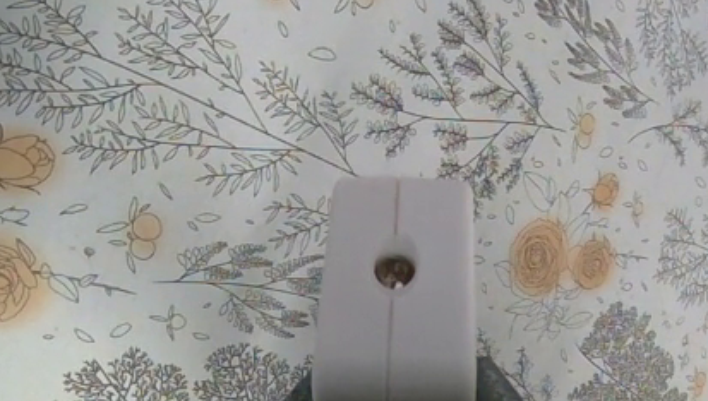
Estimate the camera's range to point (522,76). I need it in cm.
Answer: 34.3 centimeters
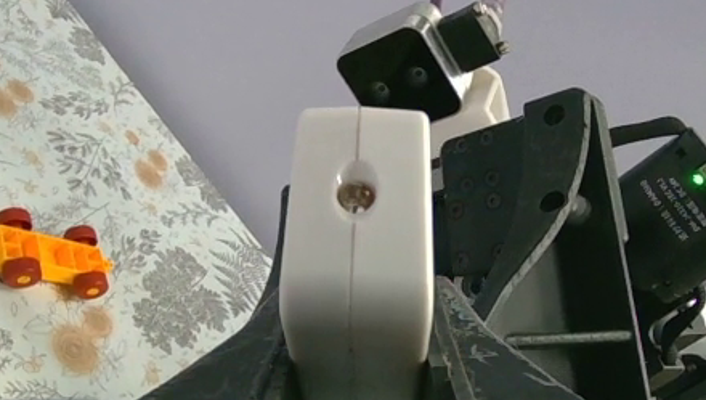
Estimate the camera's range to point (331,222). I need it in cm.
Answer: 9.2 centimeters
